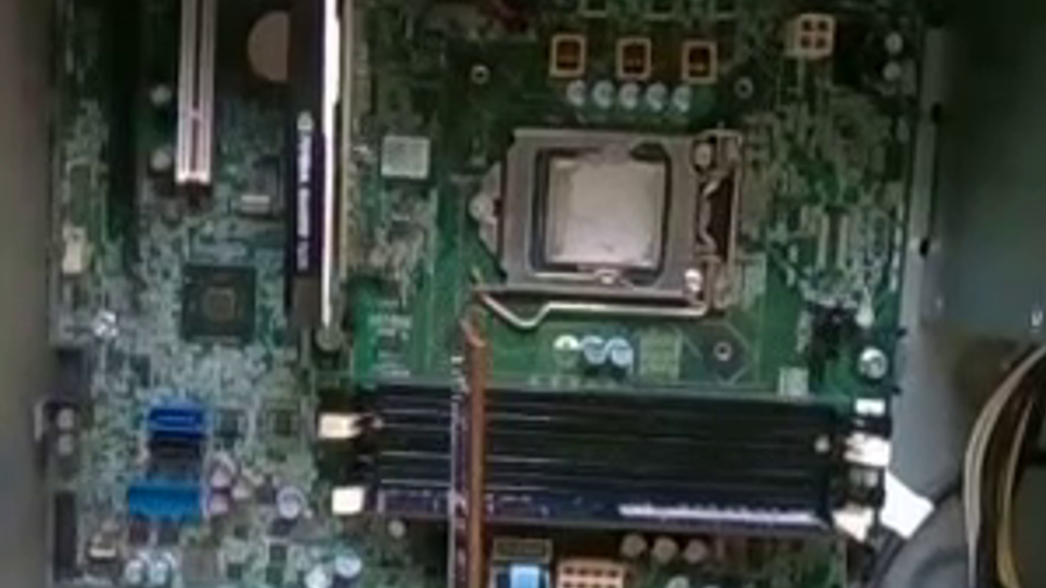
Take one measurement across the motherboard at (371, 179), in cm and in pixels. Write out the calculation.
Physical span ≈ 24.3 cm
Opposite edges: (56, 164), (905, 207)
Apparent span = √((905 - 56)² + (207 - 164)²) = 850 px
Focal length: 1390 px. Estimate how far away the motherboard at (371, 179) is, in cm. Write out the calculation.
Depth = focal length × physical span / apparent span = 1390 × 24.3 / 850 = 39.7 cm
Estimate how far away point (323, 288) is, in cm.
33.3
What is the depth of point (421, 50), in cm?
39.3
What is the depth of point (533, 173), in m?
0.391
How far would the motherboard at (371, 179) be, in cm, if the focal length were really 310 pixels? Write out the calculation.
Depth = focal length × physical span / apparent span = 310 × 24.3 / 850 = 8.9 cm
